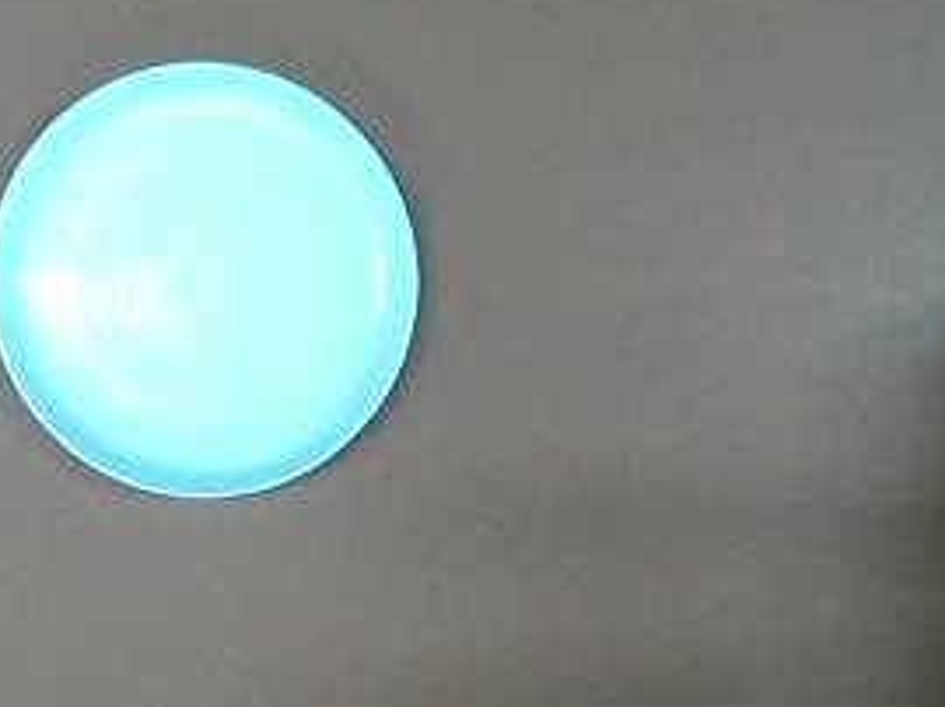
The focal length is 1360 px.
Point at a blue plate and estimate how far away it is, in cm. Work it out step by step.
Position in the image: (204, 246)
Edges: (204, 64), (204, 495)
Apparent size = 495 − 64 = 431 px
Real size ≈ 18.4 cm
Distance from the camera = focal length × real size ÷ apparent size = 1360 × 18.4 ÷ 431 = 58.1 cm
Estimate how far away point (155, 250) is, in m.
0.594
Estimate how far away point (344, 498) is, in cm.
61.7
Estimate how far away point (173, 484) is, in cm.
59.8
